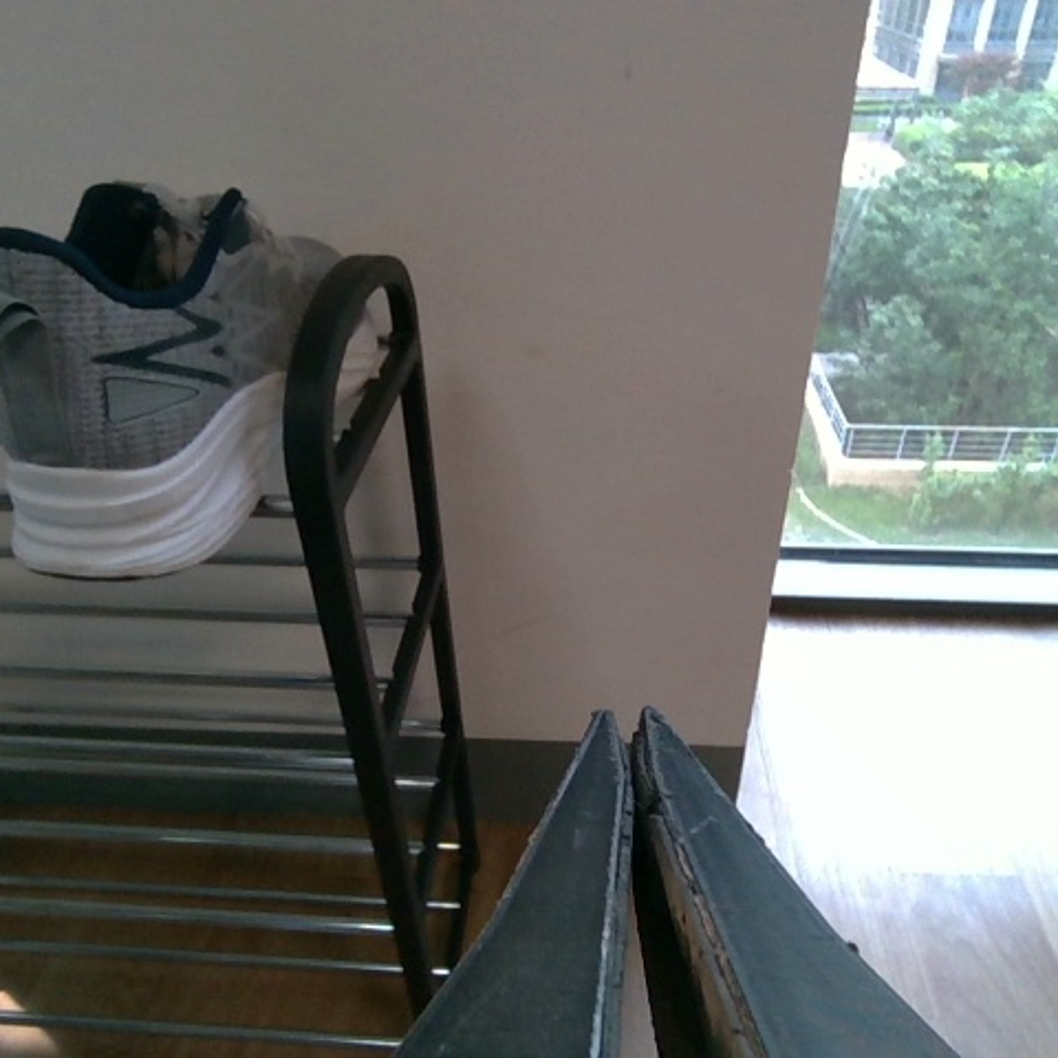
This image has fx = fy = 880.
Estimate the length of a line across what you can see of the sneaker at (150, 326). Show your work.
Physical span ≈ 13.0 cm
Endpoints: (104, 186), (222, 544)
Span in pixels = sqrt((222 - 104)^2 + (544 - 186)^2) = 377 px
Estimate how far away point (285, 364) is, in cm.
34.2
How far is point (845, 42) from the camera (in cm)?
40.1
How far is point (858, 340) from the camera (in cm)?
95.5
